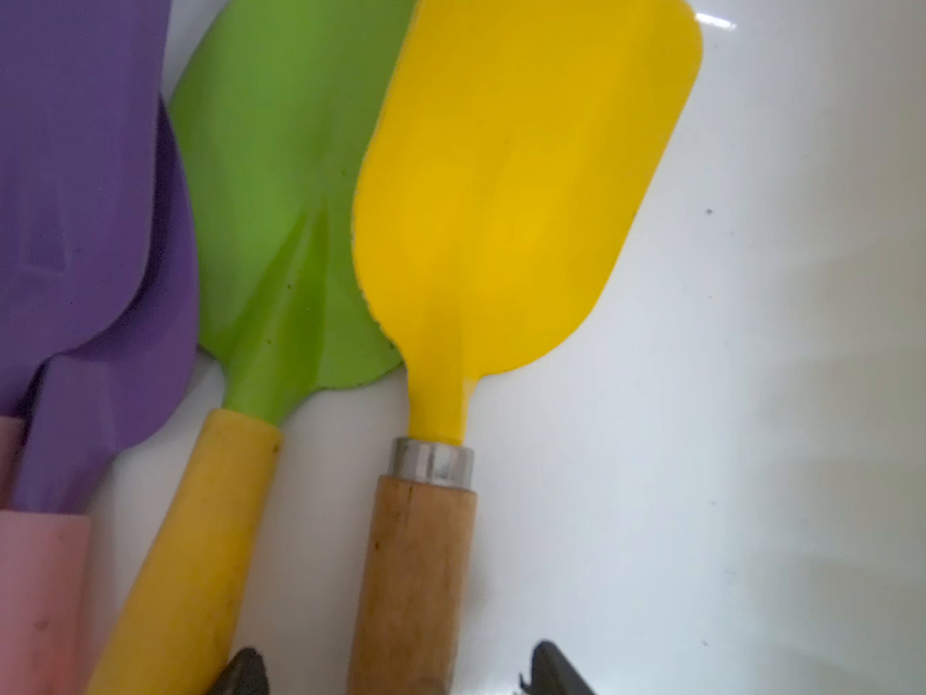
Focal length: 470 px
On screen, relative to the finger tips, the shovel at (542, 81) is higher.
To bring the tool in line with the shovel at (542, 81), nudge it right.
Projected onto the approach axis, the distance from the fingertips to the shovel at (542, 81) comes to 44 mm.
